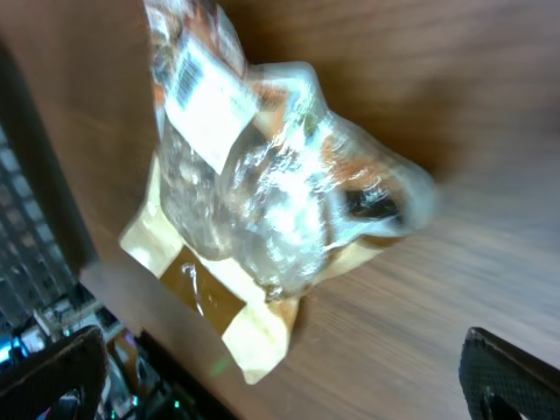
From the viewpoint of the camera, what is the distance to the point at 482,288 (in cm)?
15.1

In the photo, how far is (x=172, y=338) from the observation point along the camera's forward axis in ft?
1.634

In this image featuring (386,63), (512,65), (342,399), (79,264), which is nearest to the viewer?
(512,65)

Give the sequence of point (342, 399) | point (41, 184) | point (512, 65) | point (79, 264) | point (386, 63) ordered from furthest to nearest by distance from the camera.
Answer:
point (79, 264) → point (41, 184) → point (342, 399) → point (386, 63) → point (512, 65)

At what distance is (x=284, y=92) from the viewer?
0.488 feet

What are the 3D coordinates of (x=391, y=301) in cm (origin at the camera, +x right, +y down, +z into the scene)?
(5.6, 4.6, 19.0)

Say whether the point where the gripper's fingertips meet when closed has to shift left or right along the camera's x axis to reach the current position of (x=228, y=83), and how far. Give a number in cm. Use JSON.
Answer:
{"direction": "left", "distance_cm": 2.2}

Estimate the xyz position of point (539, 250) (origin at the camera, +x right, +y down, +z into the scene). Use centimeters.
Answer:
(8.9, 1.4, 12.9)

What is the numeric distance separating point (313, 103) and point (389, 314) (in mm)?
116

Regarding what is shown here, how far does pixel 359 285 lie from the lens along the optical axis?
7.87 inches

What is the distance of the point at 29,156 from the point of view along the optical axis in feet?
1.549

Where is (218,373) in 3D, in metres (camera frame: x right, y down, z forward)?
(-0.070, 0.187, 0.430)

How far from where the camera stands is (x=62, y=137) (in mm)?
444

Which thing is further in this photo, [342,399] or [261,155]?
[342,399]

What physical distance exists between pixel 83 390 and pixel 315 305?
0.547 ft

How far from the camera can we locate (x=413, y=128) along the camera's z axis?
14.1 centimetres

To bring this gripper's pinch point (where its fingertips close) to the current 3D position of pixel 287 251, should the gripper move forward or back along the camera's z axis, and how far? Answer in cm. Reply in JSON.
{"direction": "forward", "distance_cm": 8.0}

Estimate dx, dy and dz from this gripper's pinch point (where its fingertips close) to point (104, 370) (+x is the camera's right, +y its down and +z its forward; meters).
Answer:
(-0.045, 0.006, 0.001)

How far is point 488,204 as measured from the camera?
0.135 meters

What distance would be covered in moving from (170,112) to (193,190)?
0.137 feet

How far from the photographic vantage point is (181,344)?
18.96 inches

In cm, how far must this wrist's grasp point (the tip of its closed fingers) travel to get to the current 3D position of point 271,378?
26.6

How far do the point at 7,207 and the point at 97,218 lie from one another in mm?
103

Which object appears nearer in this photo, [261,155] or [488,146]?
[488,146]

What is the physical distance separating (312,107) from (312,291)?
12.5 cm

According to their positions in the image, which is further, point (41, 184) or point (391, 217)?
point (41, 184)

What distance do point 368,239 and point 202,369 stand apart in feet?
1.274
